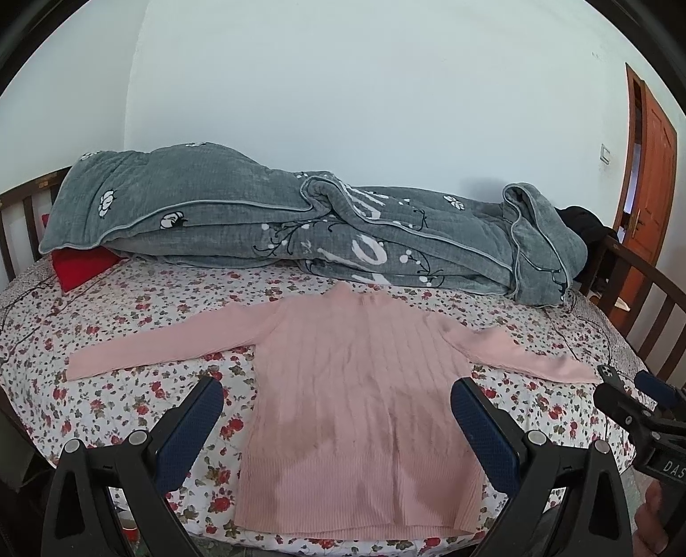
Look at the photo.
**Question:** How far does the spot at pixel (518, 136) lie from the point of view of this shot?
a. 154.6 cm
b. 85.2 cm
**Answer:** b.

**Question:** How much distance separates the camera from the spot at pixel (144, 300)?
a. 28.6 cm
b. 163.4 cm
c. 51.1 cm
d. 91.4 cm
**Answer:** c.

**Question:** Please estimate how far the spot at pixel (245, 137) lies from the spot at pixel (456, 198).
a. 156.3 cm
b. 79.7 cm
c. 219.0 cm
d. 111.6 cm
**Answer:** b.

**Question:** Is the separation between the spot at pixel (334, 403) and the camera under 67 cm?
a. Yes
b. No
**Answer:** a.

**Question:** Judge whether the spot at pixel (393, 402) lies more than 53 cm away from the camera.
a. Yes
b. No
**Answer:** b.

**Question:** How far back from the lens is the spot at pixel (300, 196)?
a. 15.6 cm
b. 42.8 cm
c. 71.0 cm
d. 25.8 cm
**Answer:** c.

